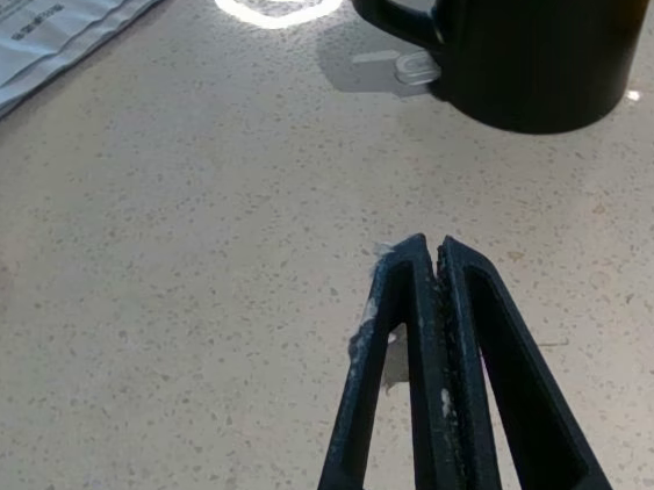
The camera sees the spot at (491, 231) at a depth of 0.44 metres.
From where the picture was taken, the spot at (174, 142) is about 0.49 metres away.
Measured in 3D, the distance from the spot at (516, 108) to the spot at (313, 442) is 0.25 metres.
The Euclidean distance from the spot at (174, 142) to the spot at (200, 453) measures 0.21 metres.
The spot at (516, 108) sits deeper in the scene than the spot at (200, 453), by 0.12 metres.
